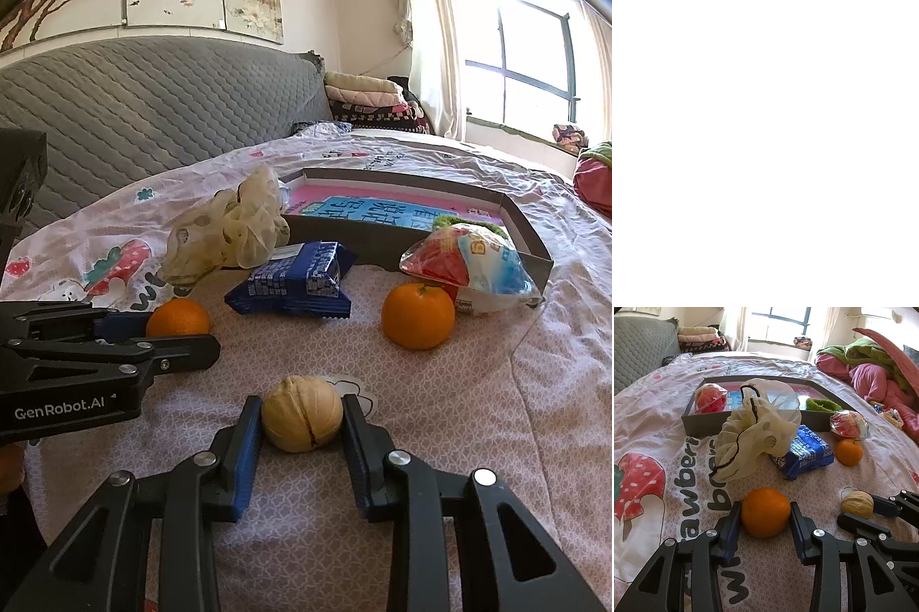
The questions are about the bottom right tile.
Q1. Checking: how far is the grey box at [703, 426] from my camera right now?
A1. approximately 16.5 cm

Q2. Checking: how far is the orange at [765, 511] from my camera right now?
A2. approximately 9.7 cm

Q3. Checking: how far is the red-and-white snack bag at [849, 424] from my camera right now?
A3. approximately 16.6 cm

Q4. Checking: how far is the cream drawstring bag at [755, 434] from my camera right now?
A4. approximately 9.4 cm

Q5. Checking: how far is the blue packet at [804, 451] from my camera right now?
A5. approximately 13.4 cm

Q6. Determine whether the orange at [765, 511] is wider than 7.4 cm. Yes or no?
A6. no

